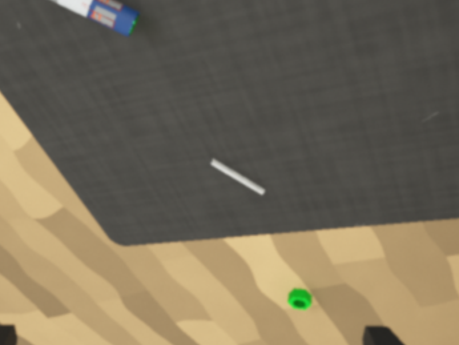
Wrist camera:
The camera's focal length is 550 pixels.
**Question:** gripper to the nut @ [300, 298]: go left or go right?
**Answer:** Right, as far as I can tell.

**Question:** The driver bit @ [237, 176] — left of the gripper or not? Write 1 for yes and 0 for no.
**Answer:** 0

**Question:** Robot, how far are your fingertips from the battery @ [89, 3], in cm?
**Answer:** Looks like 19.3 cm.

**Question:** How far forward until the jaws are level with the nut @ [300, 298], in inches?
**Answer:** About 8.2 in, forward only.

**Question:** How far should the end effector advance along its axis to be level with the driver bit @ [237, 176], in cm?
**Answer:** 20.0 cm more.

